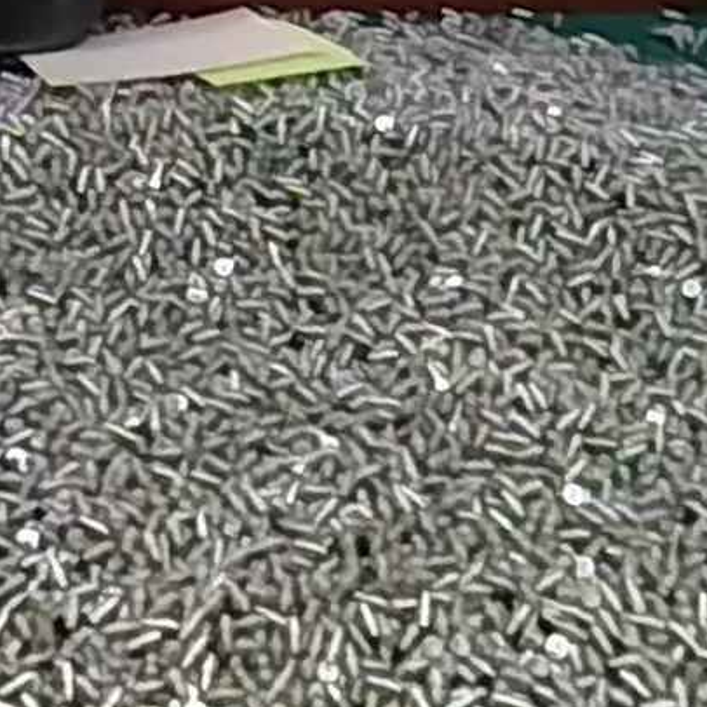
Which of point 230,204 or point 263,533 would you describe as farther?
point 230,204

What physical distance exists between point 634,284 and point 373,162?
0.102 meters

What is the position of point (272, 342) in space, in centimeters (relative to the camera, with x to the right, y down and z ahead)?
(-2.8, -0.4, 43.4)

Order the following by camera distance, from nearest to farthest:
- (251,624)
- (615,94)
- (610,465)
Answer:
(251,624)
(610,465)
(615,94)

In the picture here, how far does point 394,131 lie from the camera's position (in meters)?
0.464

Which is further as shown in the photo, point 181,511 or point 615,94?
point 615,94

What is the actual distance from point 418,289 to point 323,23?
0.179 metres

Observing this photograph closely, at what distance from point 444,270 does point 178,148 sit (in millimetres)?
107

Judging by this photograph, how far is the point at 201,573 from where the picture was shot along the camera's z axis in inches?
14.42

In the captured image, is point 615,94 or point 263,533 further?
point 615,94

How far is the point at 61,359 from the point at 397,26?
23.9 centimetres

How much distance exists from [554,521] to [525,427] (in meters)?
0.031

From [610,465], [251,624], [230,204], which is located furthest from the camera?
[230,204]

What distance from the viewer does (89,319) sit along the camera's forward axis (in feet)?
1.395

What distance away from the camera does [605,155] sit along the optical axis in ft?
1.526

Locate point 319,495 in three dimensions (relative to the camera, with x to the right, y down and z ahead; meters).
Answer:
(-0.011, 0.042, 0.391)

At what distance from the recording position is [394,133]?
1.520 feet

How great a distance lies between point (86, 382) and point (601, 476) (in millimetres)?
164

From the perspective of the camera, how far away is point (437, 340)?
0.426 m

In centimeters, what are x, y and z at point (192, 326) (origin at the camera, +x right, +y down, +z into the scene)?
(-5.6, -0.9, 43.8)

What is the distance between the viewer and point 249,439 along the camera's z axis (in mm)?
407

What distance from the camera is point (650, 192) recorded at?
46.1 cm

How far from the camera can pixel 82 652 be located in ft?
1.145
